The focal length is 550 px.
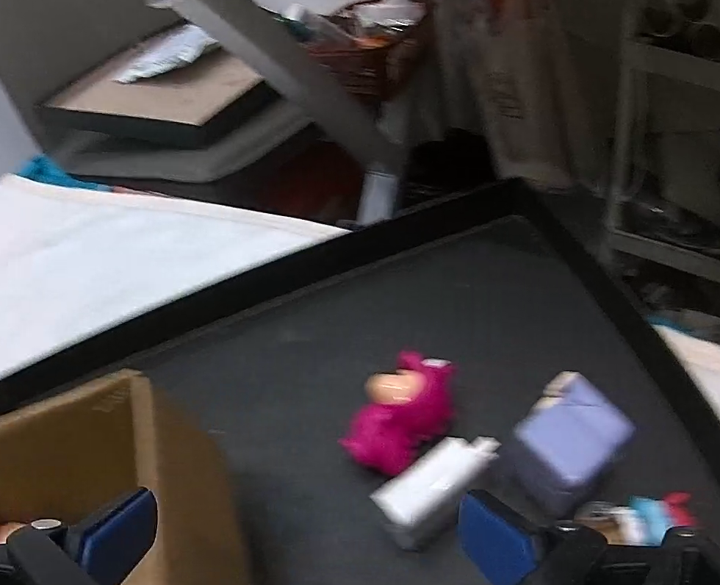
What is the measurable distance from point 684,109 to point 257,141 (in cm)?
57.0

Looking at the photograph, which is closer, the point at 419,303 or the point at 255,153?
the point at 419,303

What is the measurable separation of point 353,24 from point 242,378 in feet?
1.87

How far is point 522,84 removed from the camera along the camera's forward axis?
0.57m

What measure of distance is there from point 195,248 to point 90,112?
36.8 centimetres

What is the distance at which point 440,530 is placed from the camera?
235 millimetres

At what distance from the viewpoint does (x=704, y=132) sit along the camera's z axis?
2.063ft

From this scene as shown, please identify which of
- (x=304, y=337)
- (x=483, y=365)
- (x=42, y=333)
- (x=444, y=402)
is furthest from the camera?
(x=42, y=333)

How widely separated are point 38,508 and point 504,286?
29.9cm

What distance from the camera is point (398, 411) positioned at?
0.25 meters

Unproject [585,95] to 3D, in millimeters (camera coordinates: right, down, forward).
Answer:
(259, -230, 561)

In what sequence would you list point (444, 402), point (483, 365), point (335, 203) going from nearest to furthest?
point (444, 402)
point (483, 365)
point (335, 203)

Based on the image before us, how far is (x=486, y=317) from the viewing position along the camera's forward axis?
318 millimetres

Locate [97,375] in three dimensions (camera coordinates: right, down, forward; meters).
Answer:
(-0.178, 0.054, 0.340)

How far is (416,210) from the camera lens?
35.3 cm

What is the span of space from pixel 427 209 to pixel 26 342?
0.33 m

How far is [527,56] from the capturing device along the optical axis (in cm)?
54.1

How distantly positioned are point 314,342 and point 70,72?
746 mm

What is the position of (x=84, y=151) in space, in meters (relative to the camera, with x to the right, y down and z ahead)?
(-0.411, -0.227, 0.740)

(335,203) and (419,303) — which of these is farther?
(335,203)

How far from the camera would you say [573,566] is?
0.07 meters

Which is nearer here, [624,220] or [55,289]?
[55,289]

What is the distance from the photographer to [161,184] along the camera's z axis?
1.960ft
